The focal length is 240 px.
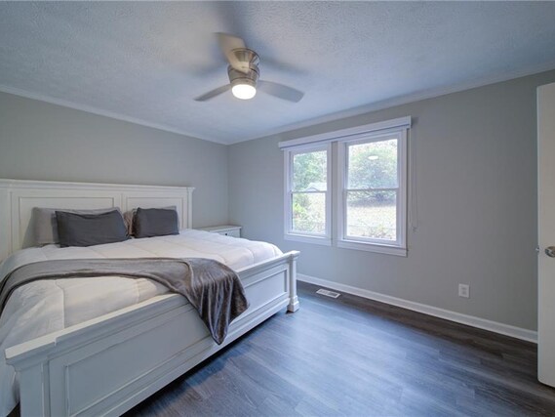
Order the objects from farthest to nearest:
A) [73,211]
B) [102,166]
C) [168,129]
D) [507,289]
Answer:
[168,129], [102,166], [73,211], [507,289]

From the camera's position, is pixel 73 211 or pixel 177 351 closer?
pixel 177 351

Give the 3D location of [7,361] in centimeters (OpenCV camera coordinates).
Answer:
(-104, 59, 94)

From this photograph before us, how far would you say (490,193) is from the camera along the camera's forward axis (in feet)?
7.32

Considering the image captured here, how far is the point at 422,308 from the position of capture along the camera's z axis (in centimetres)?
261

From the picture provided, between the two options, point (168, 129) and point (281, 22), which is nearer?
point (281, 22)

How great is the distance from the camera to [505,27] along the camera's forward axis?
156 centimetres

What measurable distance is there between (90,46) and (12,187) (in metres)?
1.70

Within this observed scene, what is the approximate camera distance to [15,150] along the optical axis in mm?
2518

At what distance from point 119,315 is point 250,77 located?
1718mm

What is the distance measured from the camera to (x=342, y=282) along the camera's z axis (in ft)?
10.5

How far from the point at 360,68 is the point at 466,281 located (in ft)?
7.44

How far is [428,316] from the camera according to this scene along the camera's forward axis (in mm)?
2523

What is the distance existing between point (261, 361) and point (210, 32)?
7.84ft

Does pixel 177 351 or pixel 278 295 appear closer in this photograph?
pixel 177 351

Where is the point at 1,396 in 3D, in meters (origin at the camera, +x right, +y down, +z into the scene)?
(-1.17, 0.80, 1.04)

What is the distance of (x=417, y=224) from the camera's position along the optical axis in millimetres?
2631

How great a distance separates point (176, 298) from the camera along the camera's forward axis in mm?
1557

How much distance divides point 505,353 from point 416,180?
5.45 feet

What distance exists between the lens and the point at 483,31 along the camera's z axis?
5.22ft

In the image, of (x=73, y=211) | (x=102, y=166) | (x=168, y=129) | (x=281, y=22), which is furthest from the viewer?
(x=168, y=129)

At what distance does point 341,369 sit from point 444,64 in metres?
2.56

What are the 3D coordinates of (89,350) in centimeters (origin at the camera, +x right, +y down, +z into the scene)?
(-94, 71, 121)
